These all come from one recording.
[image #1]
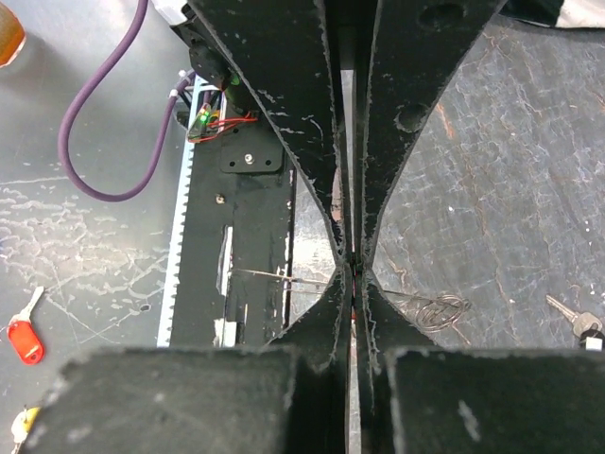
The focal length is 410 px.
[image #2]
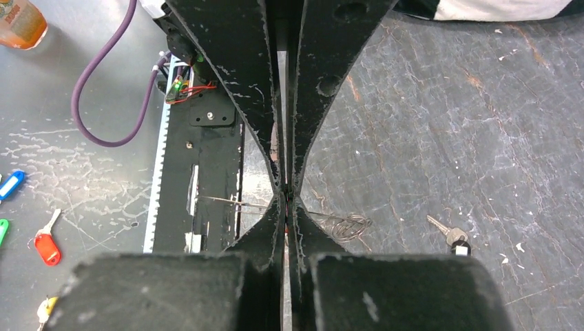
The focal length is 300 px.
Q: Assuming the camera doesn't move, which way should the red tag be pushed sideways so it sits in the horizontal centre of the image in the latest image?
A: right
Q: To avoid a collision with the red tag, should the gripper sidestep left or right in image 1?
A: right
